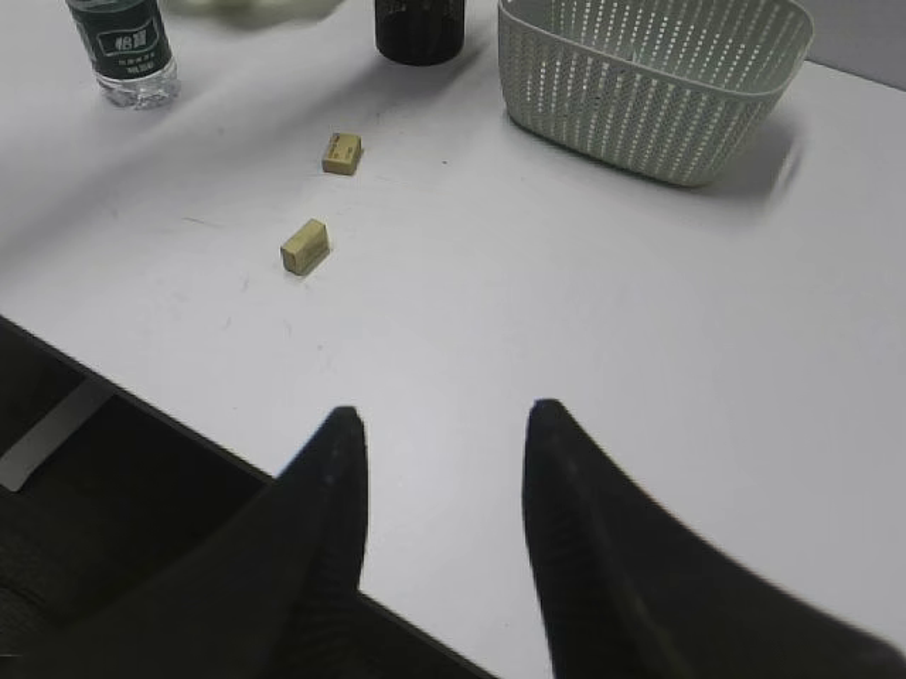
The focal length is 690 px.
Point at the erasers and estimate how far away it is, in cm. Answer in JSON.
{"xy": [305, 245], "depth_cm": 43.3}
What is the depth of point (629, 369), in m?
0.406
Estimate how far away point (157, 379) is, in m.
0.393
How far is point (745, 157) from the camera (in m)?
0.532
